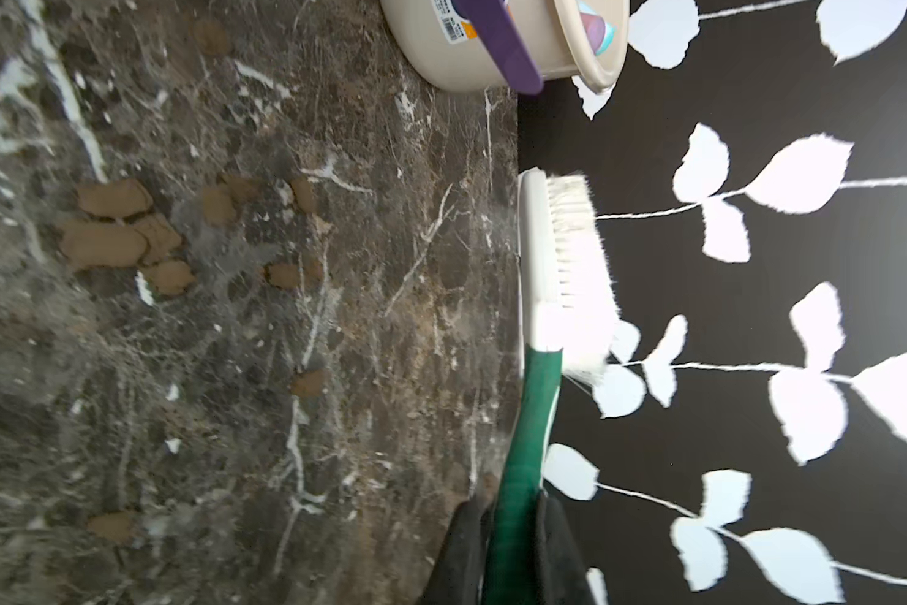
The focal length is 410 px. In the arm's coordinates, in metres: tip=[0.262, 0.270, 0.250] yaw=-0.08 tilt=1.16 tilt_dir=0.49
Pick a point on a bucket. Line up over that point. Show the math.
Bucket: pixel (439, 39)
Going straight down, the gripper lands at: (83, 399)
Error right in the picture ≈ 0.189 m
Error up in the picture ≈ 0.254 m
Picture right, in the arm's axes = (cos(yaw), sin(yaw)) = (cos(-0.08), sin(-0.08)) = (0.997, -0.080)
Picture up, in the arm's axes = (-sin(yaw), cos(yaw)) = (0.080, 0.997)
Move = error right × picture right + error up × picture up = 0.189 × (0.997, -0.080) + 0.254 × (0.080, 0.997) = (0.209, 0.238) m
New position = tip + move = (0.262, 0.270) + (0.209, 0.238) = (0.471, 0.508) m
Distance to move = √(0.209² + 0.238²) = 0.317 m
Lined up already (within 0.02 m)? 0.317 ≥ 0.02, so no
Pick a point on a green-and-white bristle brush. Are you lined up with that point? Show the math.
Green-and-white bristle brush: pixel (569, 305)
Going straight down, the gripper lands at: (83, 399)
Error right in the picture ≈ 0.029 m
Error up in the picture ≈ 0.045 m
Picture right, in the arm's axes = (cos(yaw), sin(yaw)) = (cos(-0.08), sin(-0.08)) = (0.997, -0.080)
Picture up, in the arm's axes = (-sin(yaw), cos(yaw)) = (0.080, 0.997)
Move = error right × picture right + error up × picture up = 0.029 × (0.997, -0.080) + 0.045 × (0.080, 0.997) = (0.033, 0.043) m
New position = tip + move = (0.262, 0.270) + (0.033, 0.043) = (0.295, 0.313) m
Distance to move = √(0.033² + 0.043²) = 0.054 m
Lined up (within 0.02 m)? 0.054 ≥ 0.02, so no
